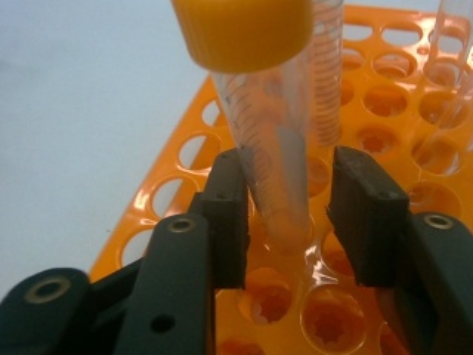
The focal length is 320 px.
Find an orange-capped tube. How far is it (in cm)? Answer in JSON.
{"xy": [244, 34], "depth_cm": 3.8}
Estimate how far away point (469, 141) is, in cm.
11.5
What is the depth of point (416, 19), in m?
0.16
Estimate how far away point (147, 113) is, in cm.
21.8
